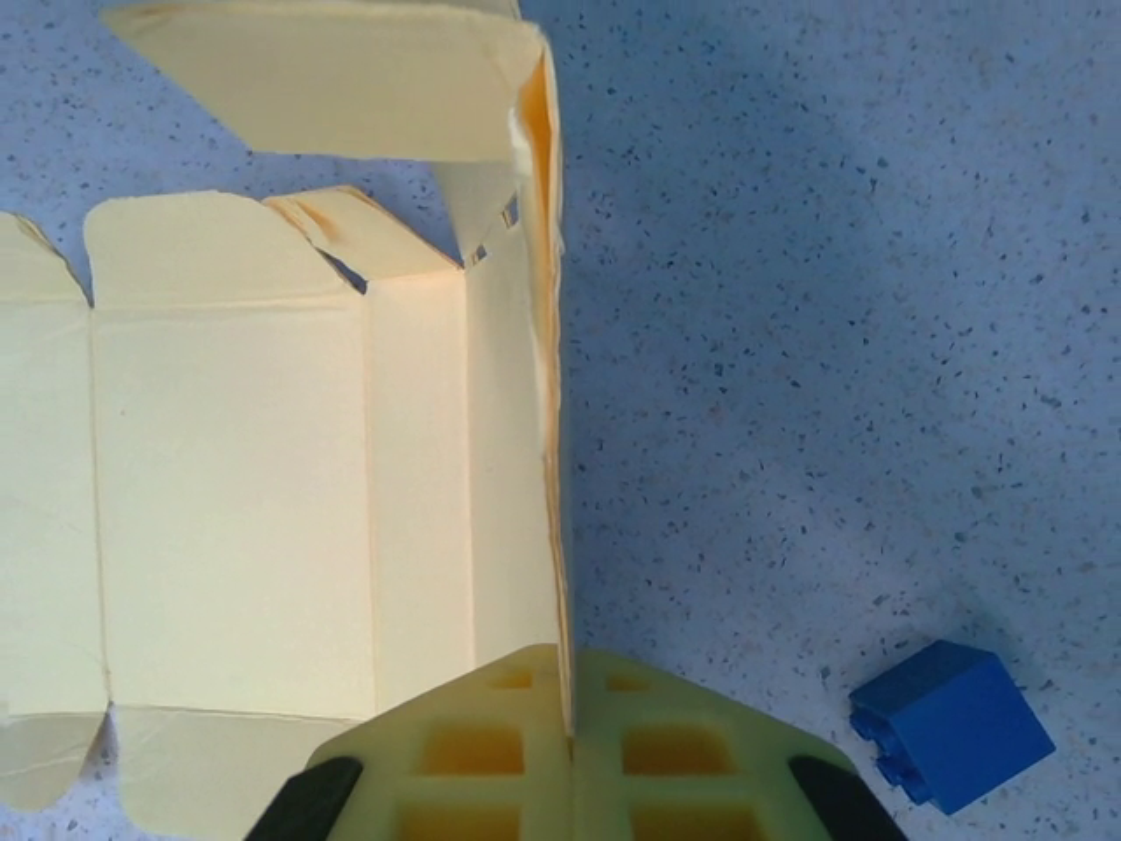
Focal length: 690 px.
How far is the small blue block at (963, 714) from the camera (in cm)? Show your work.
Real span: about 4.9 cm
Opposite edges: (880, 767), (1014, 683)
Span in the image = sqrt((1014 - 880)^2 + (767 - 683)^2) = 158 px
Distance = focal length * real span / span in the image = 690 * 4.9 / 158 = 21.4 cm
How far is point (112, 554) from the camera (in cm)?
22.9
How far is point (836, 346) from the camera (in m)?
0.253
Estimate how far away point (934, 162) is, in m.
0.264
